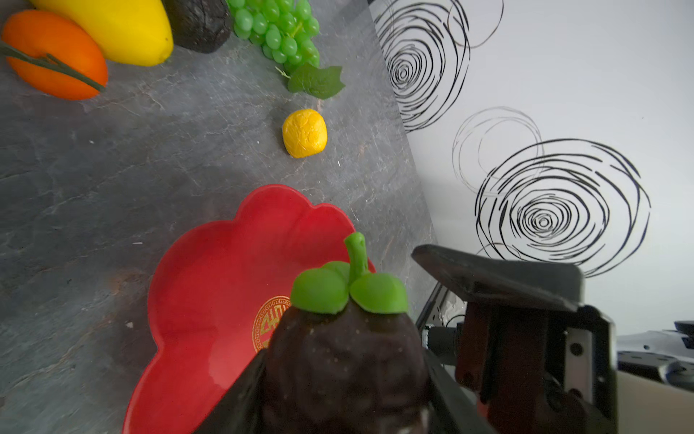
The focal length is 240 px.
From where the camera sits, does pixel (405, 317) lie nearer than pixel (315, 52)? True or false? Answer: true
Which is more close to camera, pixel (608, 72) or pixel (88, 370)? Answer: pixel (88, 370)
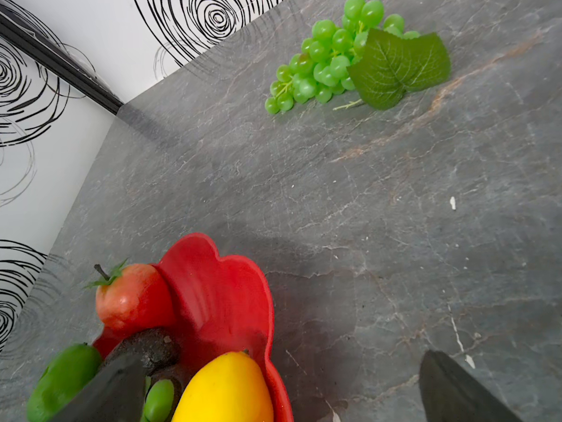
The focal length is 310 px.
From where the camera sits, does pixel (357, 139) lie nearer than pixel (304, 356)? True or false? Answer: false
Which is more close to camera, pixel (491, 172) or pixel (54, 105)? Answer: pixel (491, 172)
